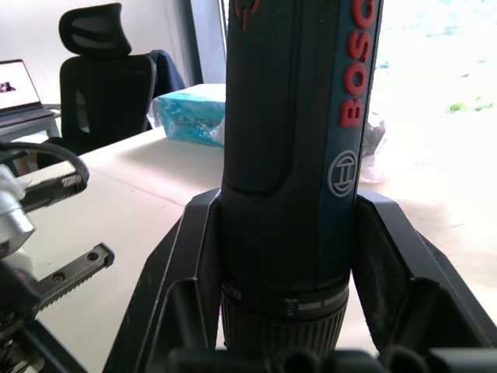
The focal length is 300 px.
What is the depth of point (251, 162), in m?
0.070
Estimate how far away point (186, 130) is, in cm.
62.6
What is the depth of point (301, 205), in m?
0.068
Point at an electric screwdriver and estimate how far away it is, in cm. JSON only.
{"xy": [300, 66], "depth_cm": 6.0}
